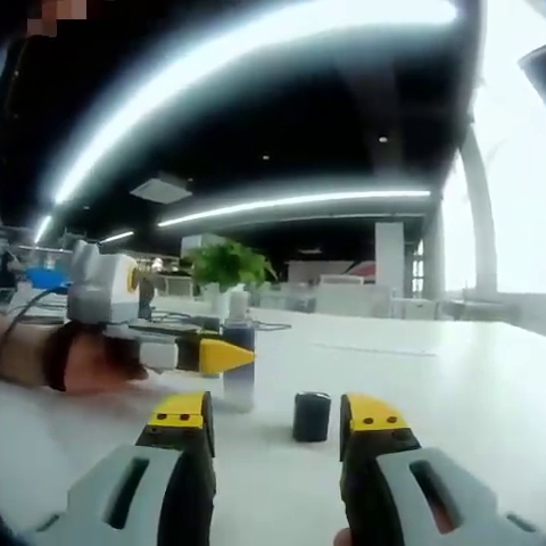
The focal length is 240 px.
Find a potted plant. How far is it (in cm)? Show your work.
Position in the image: (224, 266)
Edges: (202, 288), (252, 249)
Apparent span = sqrt((252 - 202)^2 + (288 - 249)^2) = 63 px
Actual span ≈ 26.0 cm
Depth = focal length * actual span / apparent span = 240 * 26.0 / 63 = 99.0 cm
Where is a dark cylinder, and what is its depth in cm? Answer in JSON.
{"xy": [311, 425], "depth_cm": 16.8}
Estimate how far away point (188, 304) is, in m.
1.207
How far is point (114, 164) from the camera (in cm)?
258.9
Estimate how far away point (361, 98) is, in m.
1.723
